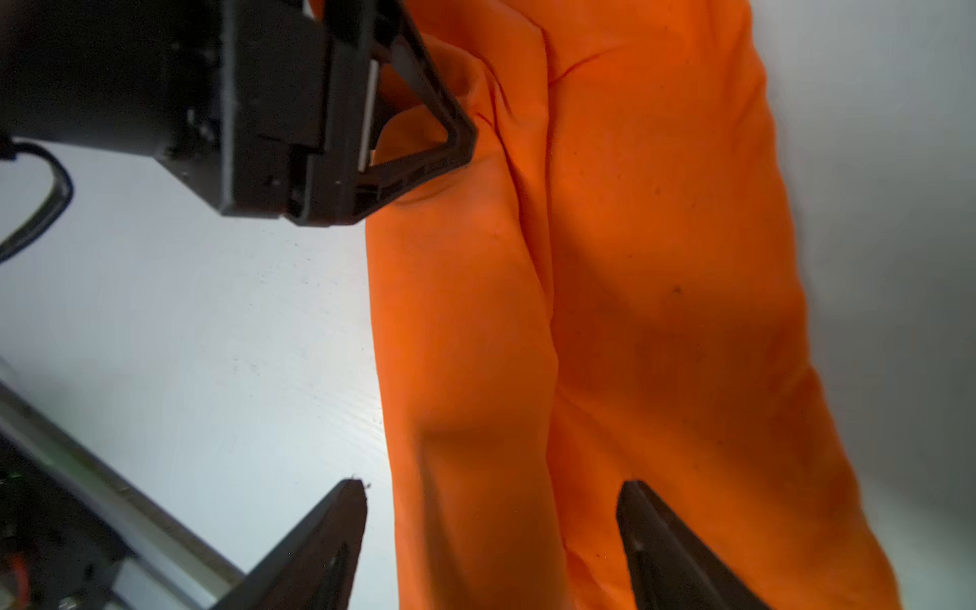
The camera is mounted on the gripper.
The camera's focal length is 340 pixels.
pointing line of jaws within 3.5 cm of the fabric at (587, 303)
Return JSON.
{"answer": false}

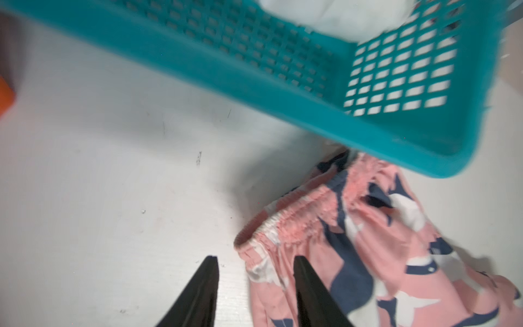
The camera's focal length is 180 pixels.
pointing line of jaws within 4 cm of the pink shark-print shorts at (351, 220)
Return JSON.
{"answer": false}

